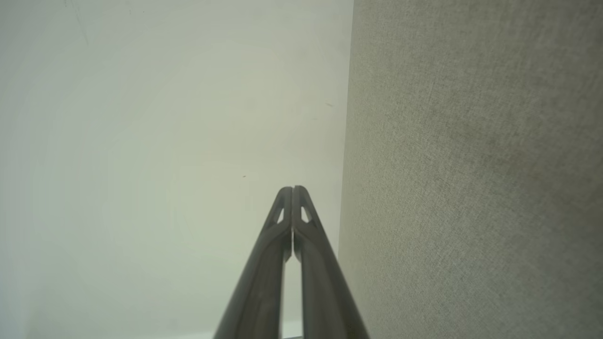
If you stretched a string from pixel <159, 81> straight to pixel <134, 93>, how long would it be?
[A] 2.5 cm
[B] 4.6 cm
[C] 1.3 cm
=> B
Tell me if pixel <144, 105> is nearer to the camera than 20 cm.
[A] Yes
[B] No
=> B
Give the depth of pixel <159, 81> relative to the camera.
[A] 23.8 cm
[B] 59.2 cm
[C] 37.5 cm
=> C
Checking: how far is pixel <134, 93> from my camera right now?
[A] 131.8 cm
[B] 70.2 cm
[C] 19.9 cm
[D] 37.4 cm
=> D
